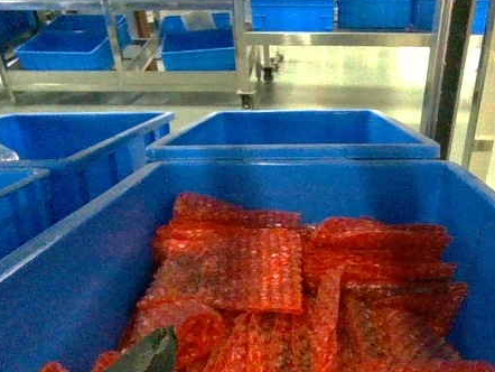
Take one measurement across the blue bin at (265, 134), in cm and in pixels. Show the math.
Real size ≈ 35.1 cm
Endpoints: (168, 135), (419, 134)
Size in pixels = √((419 - 168)² + (135 - 134)²) = 251 px
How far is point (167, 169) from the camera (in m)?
0.502
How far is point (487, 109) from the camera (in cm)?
75.4
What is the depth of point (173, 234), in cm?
45.3
